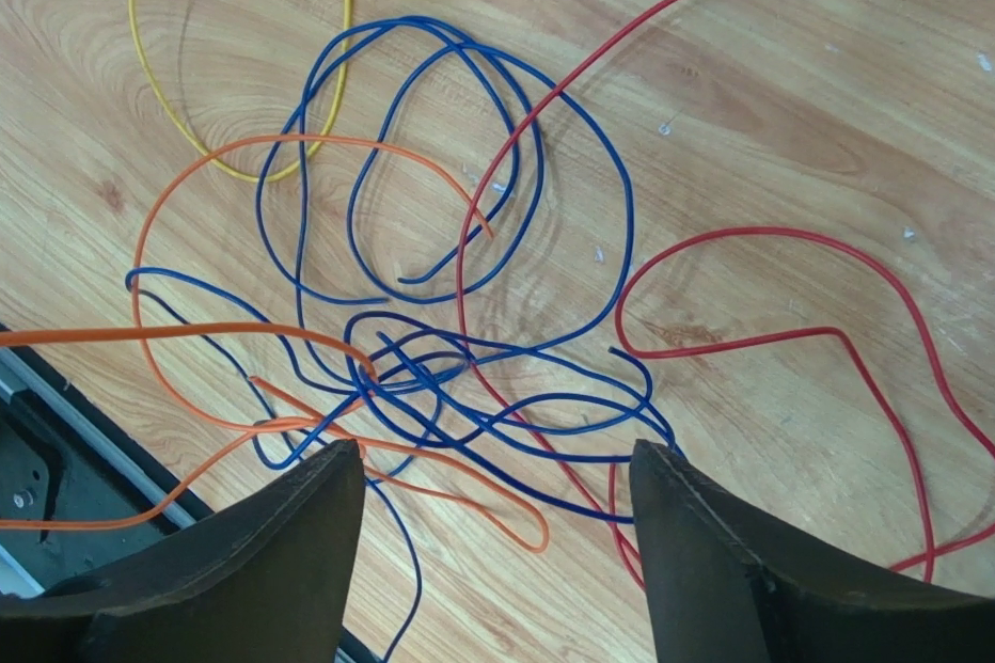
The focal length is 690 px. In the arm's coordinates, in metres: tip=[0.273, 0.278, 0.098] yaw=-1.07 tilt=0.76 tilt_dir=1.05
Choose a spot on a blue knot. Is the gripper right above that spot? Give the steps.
Blue knot: at (463, 375)
Where the gripper would land: (611, 373)
Offset right in the picture ≈ -0.055 m
Offset up in the picture ≈ -0.006 m
Picture right, in the arm's axes = (cos(yaw), sin(yaw)) = (cos(-1.07), sin(-1.07)) = (0.480, -0.877)
Picture up, in the arm's axes = (-sin(yaw), cos(yaw)) = (0.877, 0.480)
Move = offset right · picture right + offset up · picture up = -0.055 · (0.480, -0.877) + (-0.006) · (0.877, 0.480) = (-0.032, 0.045) m
Target = tip + move = (0.273, 0.278) + (-0.032, 0.045) = (0.241, 0.323) m
Distance to move = √((-0.032)² + 0.045²) = 0.055 m
Lined up (within 0.02 m)? 0.055 ≥ 0.02, so no
